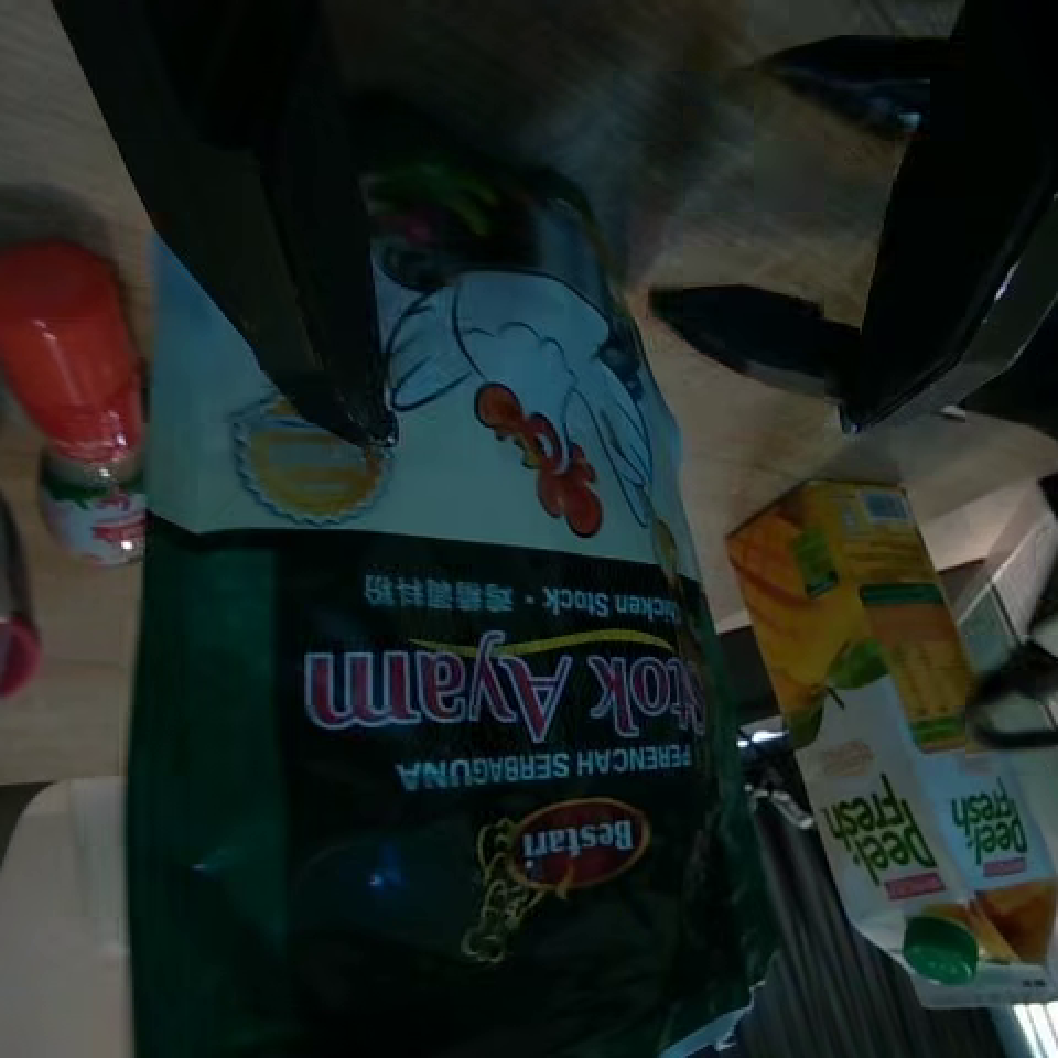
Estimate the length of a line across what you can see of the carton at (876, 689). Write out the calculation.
Physical span ≈ 22.1 cm
Edges: (803, 488), (991, 1004)
Span in pixels = √((991 - 803)² + (1004 - 488)²) = 549 px
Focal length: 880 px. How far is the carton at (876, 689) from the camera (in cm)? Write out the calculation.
Distance from the camera = focal length × physical span / span in pixels = 880 × 22.1 / 549 = 35.4 cm
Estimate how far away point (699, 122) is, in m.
0.20
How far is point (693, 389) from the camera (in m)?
0.30
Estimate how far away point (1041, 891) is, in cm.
35.0
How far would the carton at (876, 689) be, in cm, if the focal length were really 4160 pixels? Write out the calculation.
Distance from the camera = focal length × physical span / span in pixels = 4160 × 22.1 / 549 = 167.5 cm
